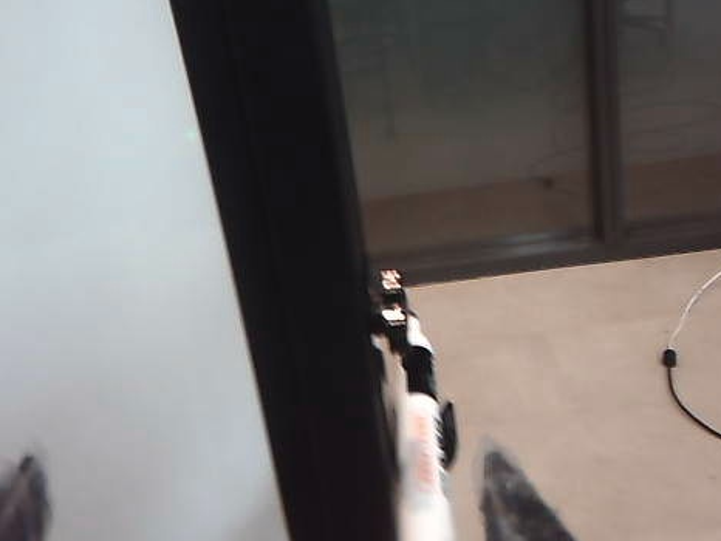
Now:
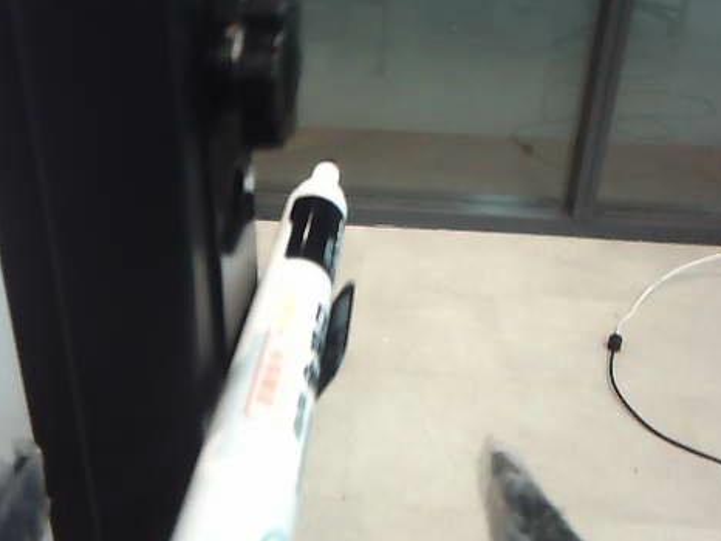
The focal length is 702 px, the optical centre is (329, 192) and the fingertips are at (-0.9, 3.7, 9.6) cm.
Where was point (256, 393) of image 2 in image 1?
[421, 477]
